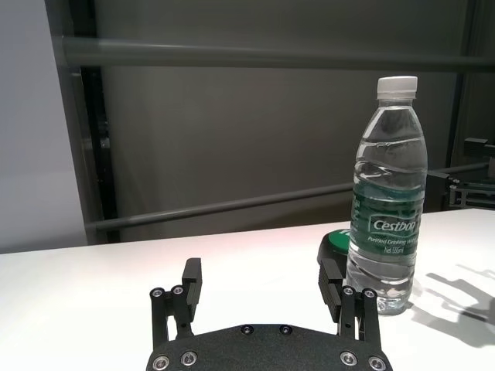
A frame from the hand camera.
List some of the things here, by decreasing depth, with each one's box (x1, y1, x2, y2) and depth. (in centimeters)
1. black and green round object: [317, 229, 350, 277], 37.2 cm
2. clear plastic water bottle: [346, 77, 427, 315], 26.2 cm

